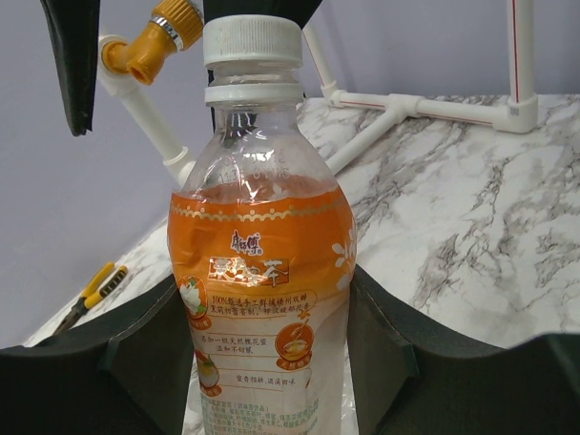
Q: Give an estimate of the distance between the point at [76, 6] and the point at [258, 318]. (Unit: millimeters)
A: around 100 mm
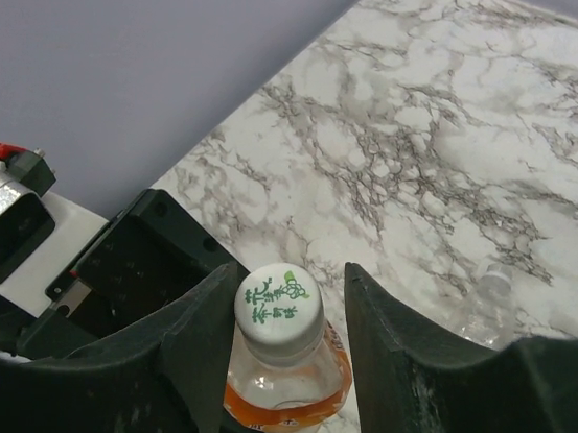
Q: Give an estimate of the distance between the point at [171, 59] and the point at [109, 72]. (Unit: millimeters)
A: around 98 mm
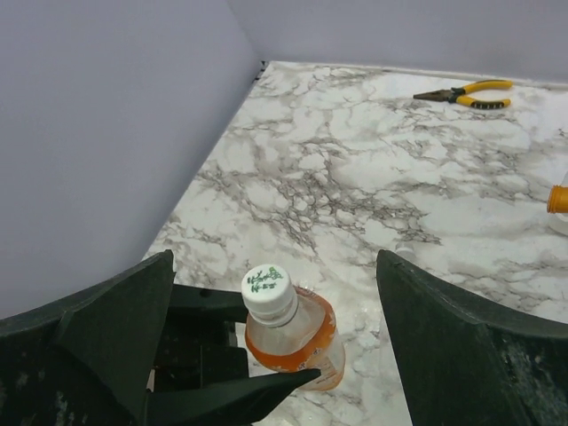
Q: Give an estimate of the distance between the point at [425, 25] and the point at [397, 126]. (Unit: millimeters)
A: around 182 mm
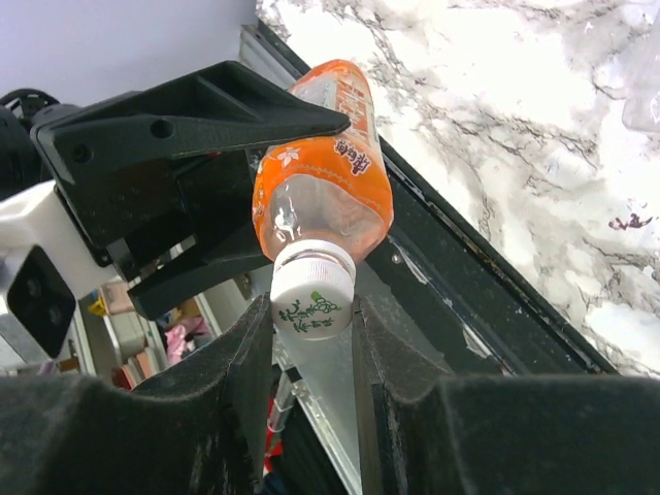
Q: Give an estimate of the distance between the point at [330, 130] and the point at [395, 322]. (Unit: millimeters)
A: around 370 mm
